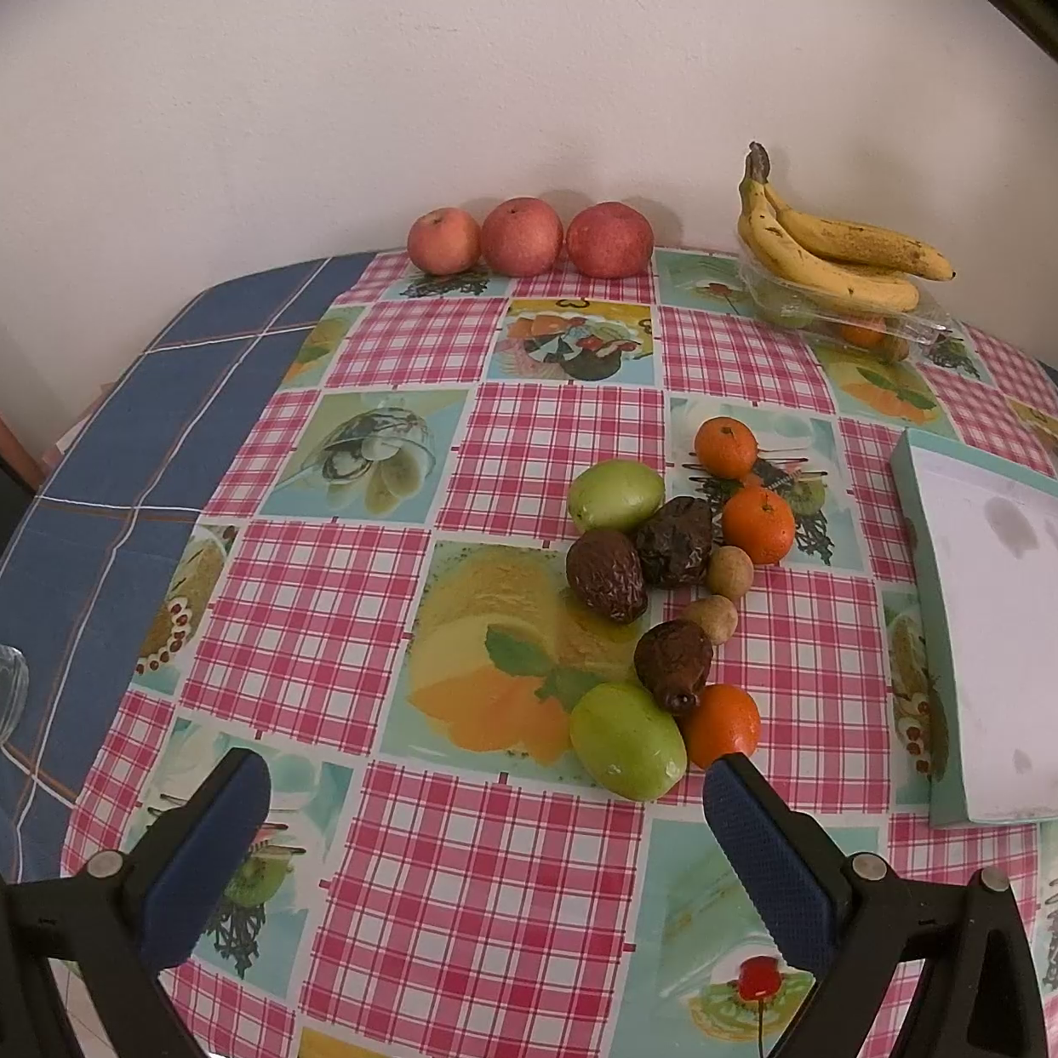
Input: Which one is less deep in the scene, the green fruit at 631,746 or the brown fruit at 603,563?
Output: the green fruit
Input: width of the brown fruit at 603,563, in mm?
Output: 33 mm
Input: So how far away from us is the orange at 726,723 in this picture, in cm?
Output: 18.3 cm
